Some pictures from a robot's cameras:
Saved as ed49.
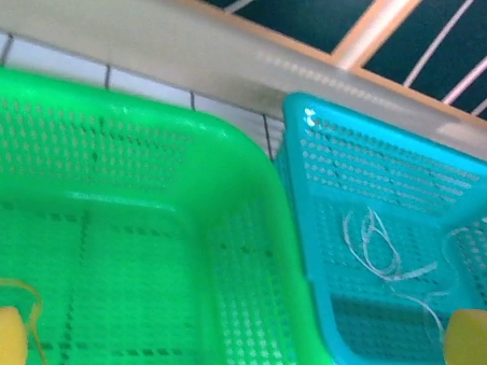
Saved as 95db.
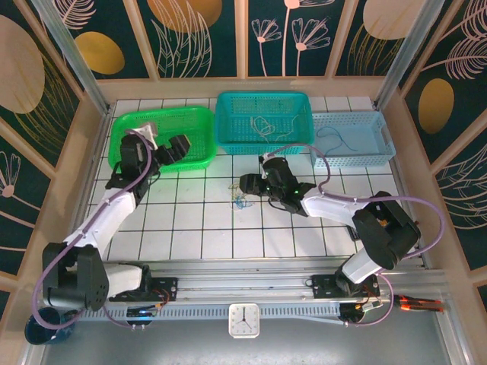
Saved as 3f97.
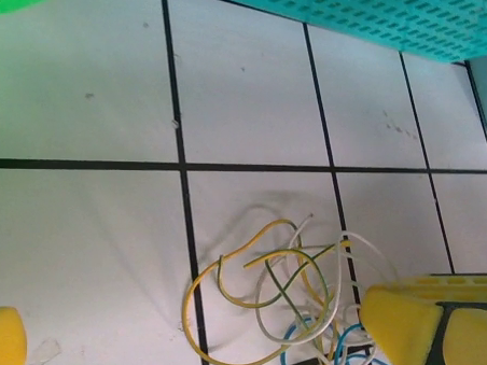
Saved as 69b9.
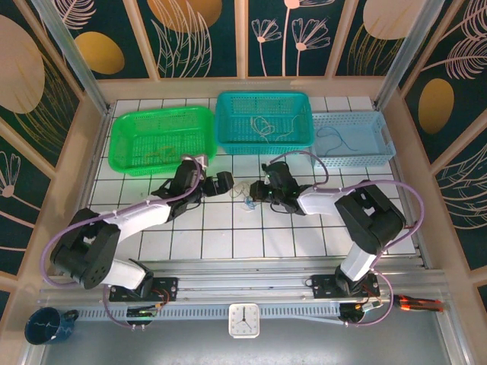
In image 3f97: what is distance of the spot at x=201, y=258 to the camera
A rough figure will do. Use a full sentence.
Measured from the camera, the spot at x=201, y=258 is 19 centimetres away.
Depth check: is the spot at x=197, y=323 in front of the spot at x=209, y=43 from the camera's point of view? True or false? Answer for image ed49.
true
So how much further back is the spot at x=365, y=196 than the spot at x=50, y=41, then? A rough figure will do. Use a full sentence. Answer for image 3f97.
Seen from the camera, the spot at x=365, y=196 lies further off than the spot at x=50, y=41 by about 9 centimetres.
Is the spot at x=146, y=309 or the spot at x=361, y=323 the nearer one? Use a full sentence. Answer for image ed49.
Between the spot at x=361, y=323 and the spot at x=146, y=309, the nearer to the camera turns out to be the spot at x=146, y=309.
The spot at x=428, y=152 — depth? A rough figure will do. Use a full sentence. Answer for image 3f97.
Measured from the camera, the spot at x=428, y=152 is 32 centimetres away.
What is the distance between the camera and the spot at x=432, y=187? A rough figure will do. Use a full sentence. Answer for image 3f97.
The camera sees the spot at x=432, y=187 at a depth of 31 centimetres.
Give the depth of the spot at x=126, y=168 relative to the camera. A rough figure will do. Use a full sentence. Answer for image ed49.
From the lens, the spot at x=126, y=168 is about 35 centimetres away.
